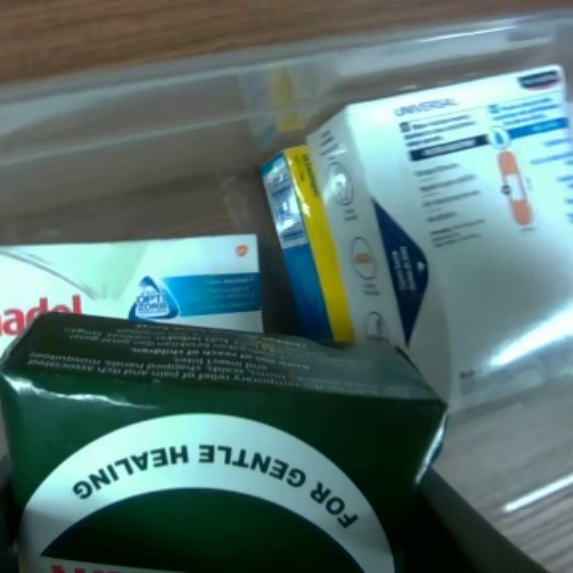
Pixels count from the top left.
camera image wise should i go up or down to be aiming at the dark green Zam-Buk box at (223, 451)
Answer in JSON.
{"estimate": "up"}
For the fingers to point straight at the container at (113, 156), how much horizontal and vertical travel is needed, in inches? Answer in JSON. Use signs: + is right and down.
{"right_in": -1.6, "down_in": -1.1}
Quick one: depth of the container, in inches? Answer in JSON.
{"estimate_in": 8.3}
